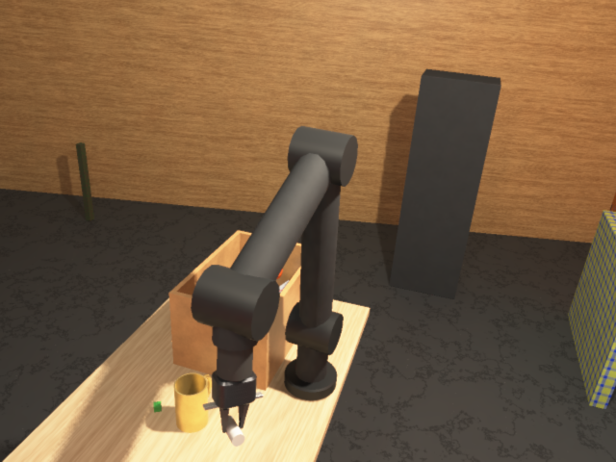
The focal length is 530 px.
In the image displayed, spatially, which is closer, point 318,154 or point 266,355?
point 318,154

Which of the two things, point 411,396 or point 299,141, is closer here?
point 299,141

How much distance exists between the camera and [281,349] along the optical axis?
1391 millimetres

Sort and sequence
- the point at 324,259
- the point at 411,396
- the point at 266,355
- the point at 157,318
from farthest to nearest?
the point at 411,396, the point at 157,318, the point at 266,355, the point at 324,259

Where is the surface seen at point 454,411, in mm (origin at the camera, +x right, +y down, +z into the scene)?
(651, 800, 2336)

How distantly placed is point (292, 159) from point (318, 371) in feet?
1.81

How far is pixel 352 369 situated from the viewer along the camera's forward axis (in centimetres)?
254.9

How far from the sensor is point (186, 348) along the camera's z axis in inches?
53.45

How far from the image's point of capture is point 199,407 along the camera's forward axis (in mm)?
1174

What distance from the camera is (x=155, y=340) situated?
4.848 feet

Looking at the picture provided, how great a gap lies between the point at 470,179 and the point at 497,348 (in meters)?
0.91

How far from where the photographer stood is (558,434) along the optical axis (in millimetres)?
2247

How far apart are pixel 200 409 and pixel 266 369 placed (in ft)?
0.62

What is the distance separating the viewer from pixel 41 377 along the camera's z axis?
2384mm

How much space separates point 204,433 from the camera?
1.20m

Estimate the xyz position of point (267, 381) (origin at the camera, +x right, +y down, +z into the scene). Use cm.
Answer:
(-10.2, 37.5, 132.3)

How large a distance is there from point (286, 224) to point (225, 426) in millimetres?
370
